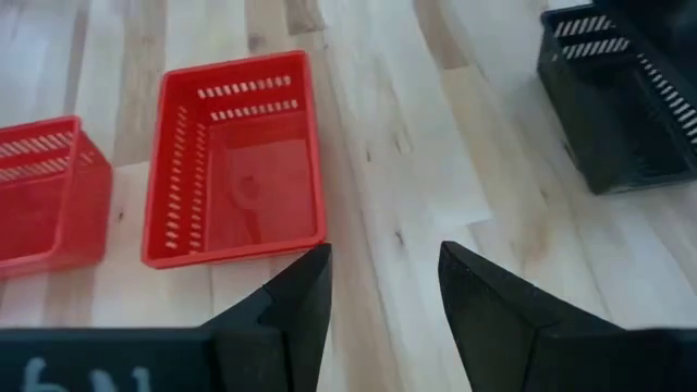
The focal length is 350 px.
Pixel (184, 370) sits 0.037 meters from the camera.
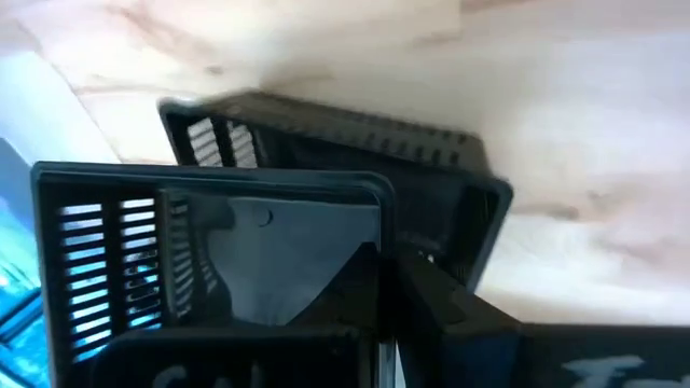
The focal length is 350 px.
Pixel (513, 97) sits 0.151 meters from the camera.
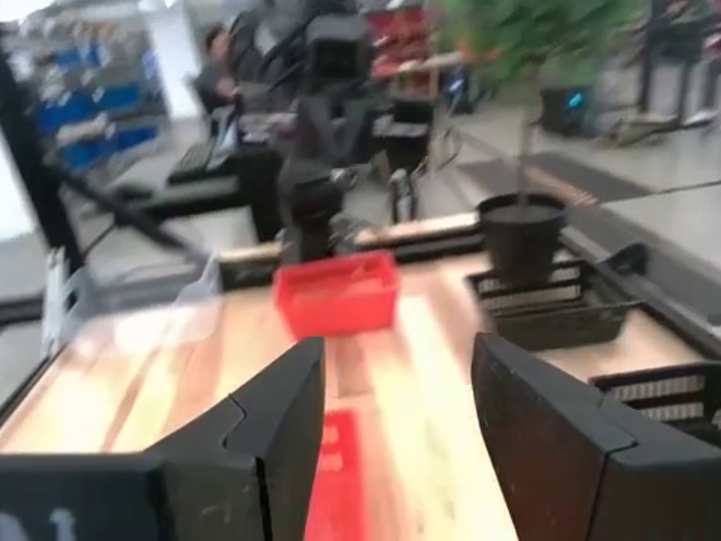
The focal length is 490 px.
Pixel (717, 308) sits 2.225 meters from the camera.
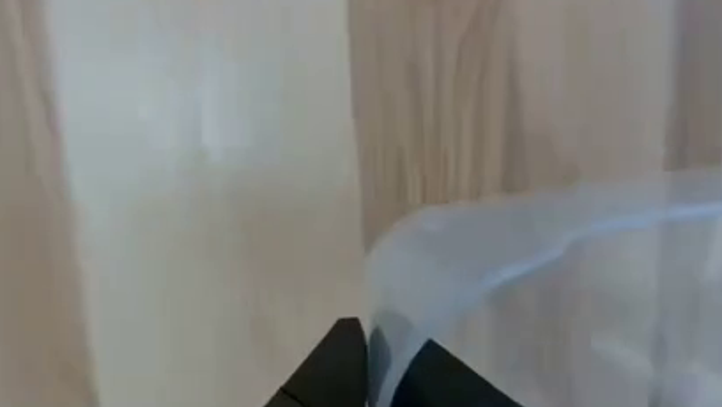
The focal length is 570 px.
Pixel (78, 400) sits 0.188 meters from the camera.
